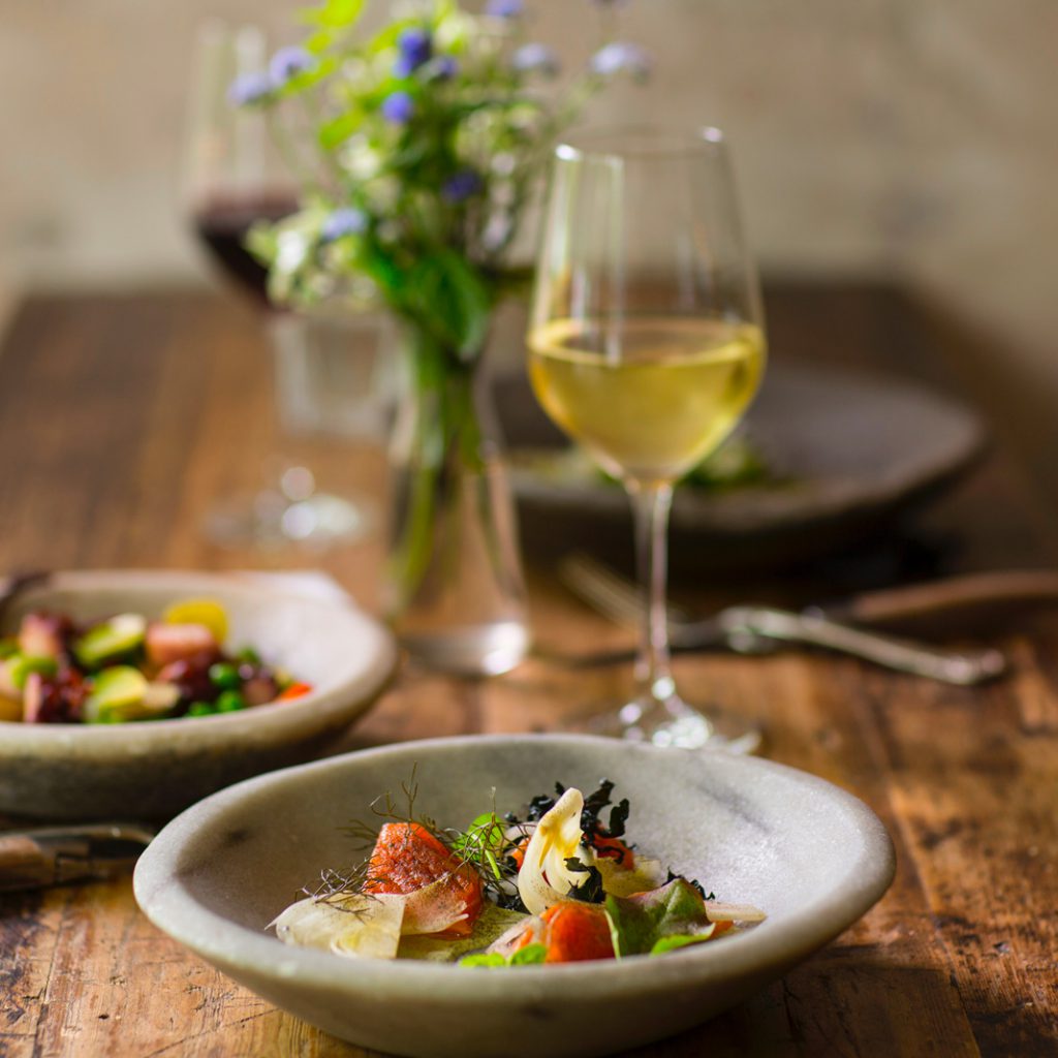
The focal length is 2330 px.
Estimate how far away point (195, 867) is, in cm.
66.2
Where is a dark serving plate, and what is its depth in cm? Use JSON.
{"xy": [804, 447], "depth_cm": 114.6}
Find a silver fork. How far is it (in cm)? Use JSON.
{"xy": [772, 628], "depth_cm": 94.4}
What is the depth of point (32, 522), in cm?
110.8
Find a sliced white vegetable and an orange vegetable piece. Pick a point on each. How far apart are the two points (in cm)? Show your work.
Sliced white vegetable: pixel (344, 925), depth ≈ 64.9 cm
Orange vegetable piece: pixel (423, 870), depth ≈ 67.3 cm
Offset across the image ≈ 2.4 cm
Depth offset = 67.3 - 64.9 = 2.4 cm
Distance = √(offset across the image² + depth offset²) = √(2.4² + 2.4²) = 3.4 cm
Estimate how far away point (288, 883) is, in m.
0.69
